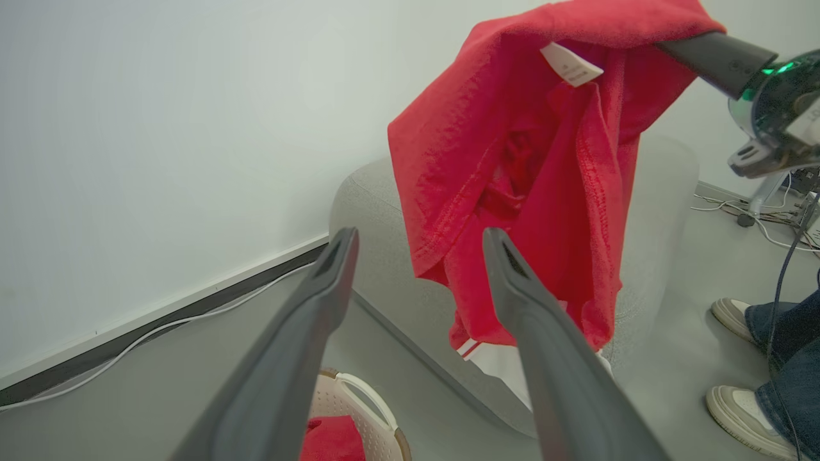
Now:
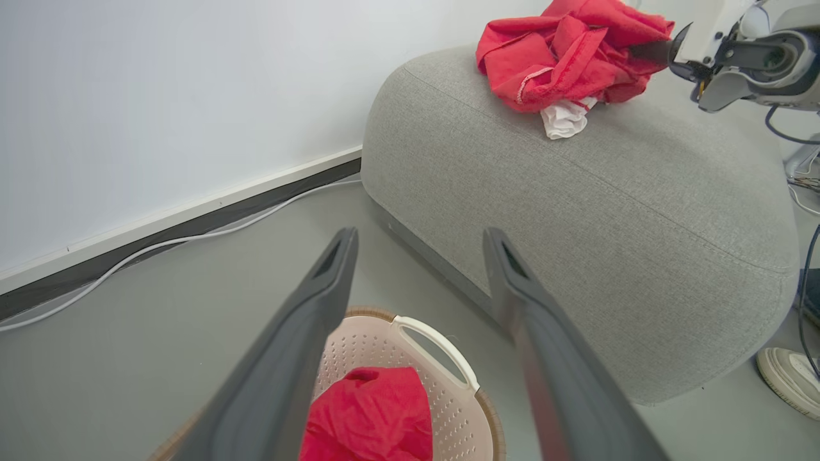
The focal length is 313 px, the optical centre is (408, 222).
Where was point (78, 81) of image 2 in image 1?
[114, 212]
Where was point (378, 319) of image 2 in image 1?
[327, 377]
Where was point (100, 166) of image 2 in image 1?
[126, 267]
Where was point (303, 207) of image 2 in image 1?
[287, 285]
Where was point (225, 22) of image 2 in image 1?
[219, 159]
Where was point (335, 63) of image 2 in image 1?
[307, 172]
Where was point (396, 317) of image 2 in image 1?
[337, 374]
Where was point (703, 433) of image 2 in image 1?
out of view
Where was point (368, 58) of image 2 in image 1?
[335, 164]
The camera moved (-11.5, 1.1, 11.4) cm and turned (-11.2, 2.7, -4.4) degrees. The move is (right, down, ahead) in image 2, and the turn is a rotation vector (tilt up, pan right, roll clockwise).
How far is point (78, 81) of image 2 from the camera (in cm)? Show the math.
In image 1: (114, 212)
Lens distortion: too large to triangulate
Depth by eye ≈ 29.7 cm
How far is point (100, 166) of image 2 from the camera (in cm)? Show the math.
In image 1: (126, 267)
Lens distortion: too large to triangulate
Depth by eye ≈ 35.5 cm
